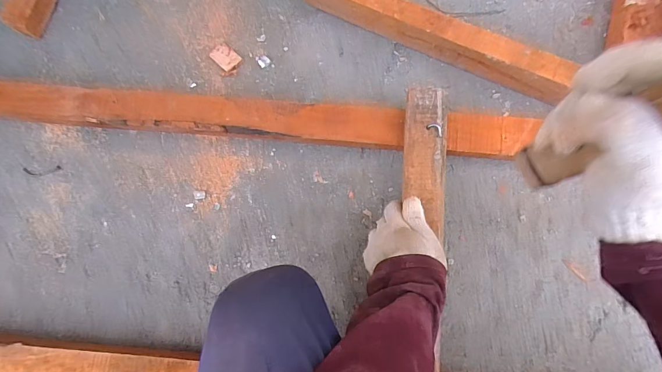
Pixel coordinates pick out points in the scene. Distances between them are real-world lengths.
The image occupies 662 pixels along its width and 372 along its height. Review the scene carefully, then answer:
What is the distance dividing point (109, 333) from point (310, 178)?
0.414m

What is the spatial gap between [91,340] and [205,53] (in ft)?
1.696

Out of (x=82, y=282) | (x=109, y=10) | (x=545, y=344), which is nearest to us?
(x=545, y=344)

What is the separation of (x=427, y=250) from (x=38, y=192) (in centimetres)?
66.4

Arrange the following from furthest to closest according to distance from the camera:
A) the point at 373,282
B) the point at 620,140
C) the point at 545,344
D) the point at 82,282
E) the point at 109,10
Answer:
the point at 109,10, the point at 82,282, the point at 545,344, the point at 373,282, the point at 620,140

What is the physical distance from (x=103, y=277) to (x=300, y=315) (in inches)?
18.05

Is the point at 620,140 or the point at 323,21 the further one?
the point at 323,21

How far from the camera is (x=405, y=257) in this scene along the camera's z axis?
1.487 ft

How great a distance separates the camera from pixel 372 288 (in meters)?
0.459

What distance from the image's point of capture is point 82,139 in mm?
638

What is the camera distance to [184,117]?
579mm

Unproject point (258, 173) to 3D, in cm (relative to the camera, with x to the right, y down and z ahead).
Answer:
(-12.1, -2.1, 60.3)

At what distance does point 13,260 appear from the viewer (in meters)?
0.626

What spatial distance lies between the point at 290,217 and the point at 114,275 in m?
0.313

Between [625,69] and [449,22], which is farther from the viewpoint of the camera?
[449,22]

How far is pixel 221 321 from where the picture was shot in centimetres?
31.1

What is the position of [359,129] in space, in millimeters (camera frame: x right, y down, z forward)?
(44, -87, 556)

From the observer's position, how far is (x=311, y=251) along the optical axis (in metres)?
0.578

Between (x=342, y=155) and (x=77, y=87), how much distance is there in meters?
0.476

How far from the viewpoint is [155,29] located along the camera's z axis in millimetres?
650

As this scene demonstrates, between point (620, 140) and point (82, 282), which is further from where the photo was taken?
point (82, 282)

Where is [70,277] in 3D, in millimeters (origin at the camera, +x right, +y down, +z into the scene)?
(-440, 155, 613)

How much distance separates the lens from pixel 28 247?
2.064 feet
